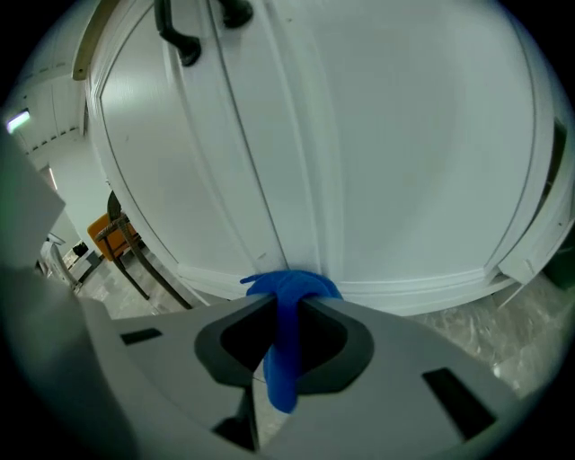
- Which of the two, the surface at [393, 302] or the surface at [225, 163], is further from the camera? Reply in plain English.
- Seen from the camera, of the surface at [393, 302] and the surface at [225, 163] the further one is the surface at [393, 302].
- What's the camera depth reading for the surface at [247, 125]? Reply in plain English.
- The distance from the camera to the surface at [247, 125] comes out to 6.5 centimeters.
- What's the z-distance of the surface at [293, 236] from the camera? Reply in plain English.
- The picture puts the surface at [293, 236] at a depth of 10.6 centimeters.
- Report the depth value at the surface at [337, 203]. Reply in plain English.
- The surface at [337, 203] is at a depth of 8.2 centimeters.
